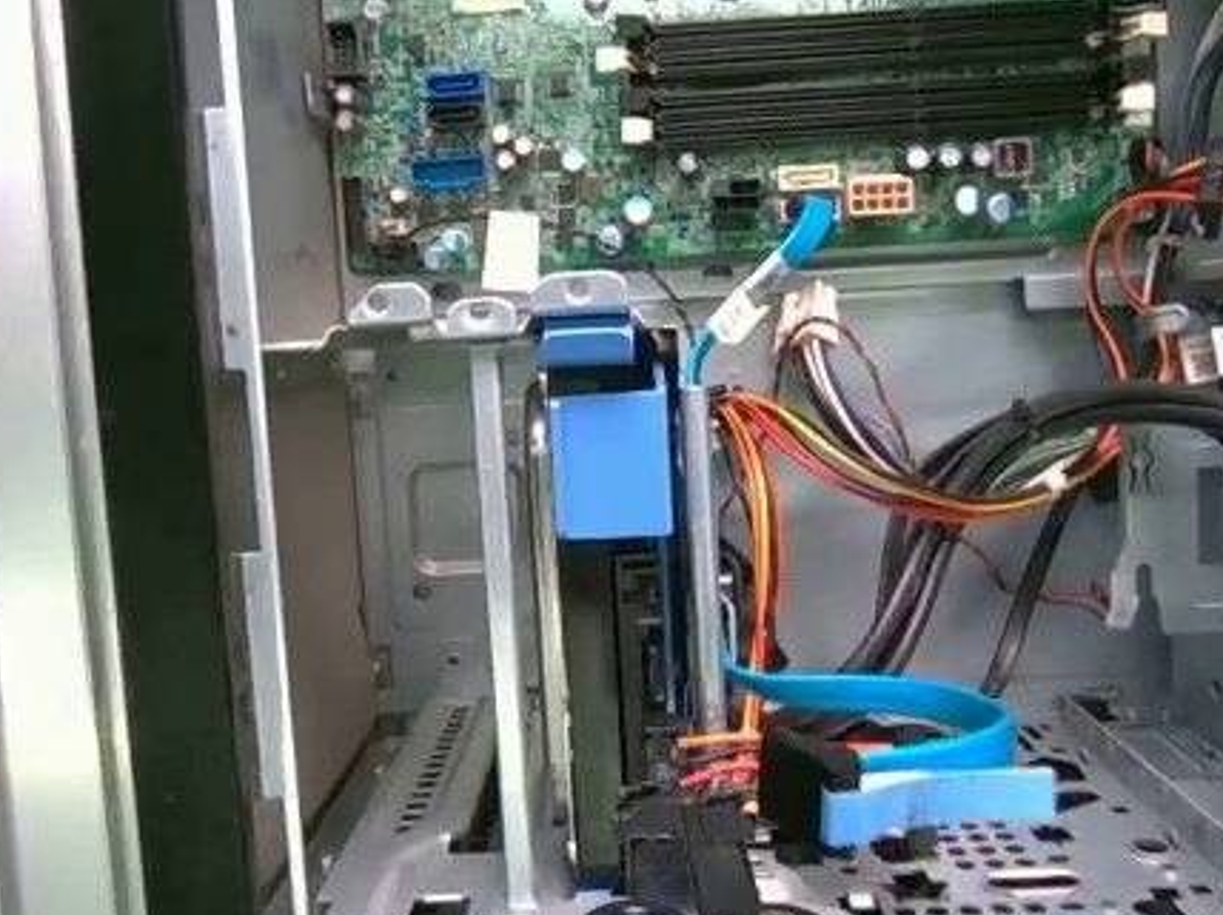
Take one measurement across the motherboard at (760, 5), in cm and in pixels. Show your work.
Real size ≈ 23.8 cm
Edge pixels: (326, 5), (1147, 5)
Apparent size = 1147 − 326 = 821 px
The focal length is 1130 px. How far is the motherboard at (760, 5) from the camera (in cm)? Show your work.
Depth = focal length × real size ÷ apparent size = 1130 × 23.8 ÷ 821 = 32.8 cm
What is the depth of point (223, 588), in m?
0.193
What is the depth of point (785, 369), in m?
0.348
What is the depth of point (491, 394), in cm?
20.7
